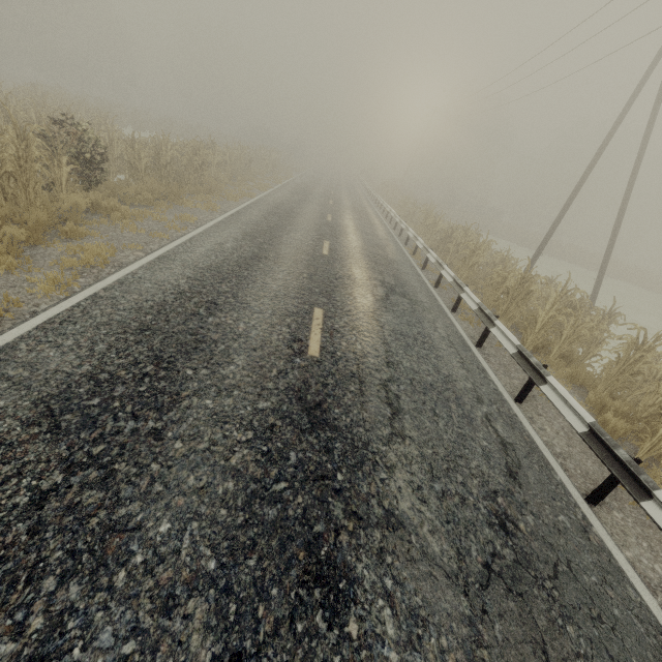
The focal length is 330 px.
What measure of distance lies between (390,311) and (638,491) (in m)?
5.04

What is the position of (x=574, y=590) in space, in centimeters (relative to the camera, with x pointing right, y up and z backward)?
(226, -241, -307)

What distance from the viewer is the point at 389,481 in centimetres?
348

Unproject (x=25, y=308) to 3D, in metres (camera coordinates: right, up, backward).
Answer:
(-4.27, 0.31, -4.63)

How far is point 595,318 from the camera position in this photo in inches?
335

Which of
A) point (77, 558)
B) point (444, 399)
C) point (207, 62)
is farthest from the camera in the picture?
point (207, 62)

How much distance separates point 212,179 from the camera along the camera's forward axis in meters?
14.7

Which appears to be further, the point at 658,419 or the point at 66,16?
the point at 66,16

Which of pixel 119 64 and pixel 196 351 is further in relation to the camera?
pixel 119 64

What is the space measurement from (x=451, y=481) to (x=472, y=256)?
9728 millimetres

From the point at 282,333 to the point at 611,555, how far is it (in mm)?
4900

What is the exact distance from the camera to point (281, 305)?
6.36 metres

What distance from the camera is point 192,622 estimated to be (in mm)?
2100

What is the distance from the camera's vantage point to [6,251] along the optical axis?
226 inches

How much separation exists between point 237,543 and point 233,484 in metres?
0.51

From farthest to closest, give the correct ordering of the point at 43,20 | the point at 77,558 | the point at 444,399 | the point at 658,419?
1. the point at 43,20
2. the point at 658,419
3. the point at 444,399
4. the point at 77,558

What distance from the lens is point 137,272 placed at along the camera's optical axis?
20.1 feet

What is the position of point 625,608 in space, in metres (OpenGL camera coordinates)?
(2.74, -2.59, -3.09)

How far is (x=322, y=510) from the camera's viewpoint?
2.98m

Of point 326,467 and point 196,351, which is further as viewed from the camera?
point 196,351
